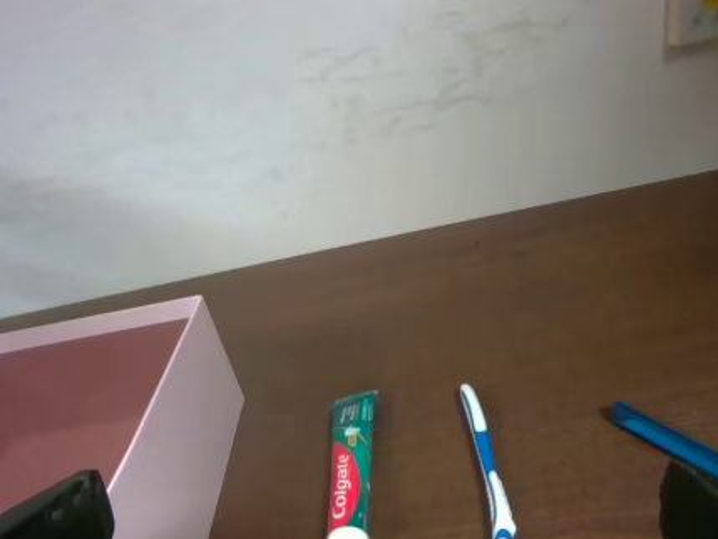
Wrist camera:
Treating the image as a 2D array with row 0 at the bottom, is the blue-white toothbrush at pixel 502,528 in a higher-numbered row than the toothpaste tube at pixel 353,409?

no

Reading the photo row by row from the top, which of the toothpaste tube at pixel 353,409 or the blue-white toothbrush at pixel 502,528 would you reach first?

the toothpaste tube

To push the blue-white toothbrush at pixel 502,528 closer to the toothpaste tube at pixel 353,409, which way in the camera image should the gripper shove it, right or left?

left

If the toothpaste tube at pixel 353,409 slides left in the image, does the sideways gap between it and the blue-white toothbrush at pixel 502,528 get smaller?

no

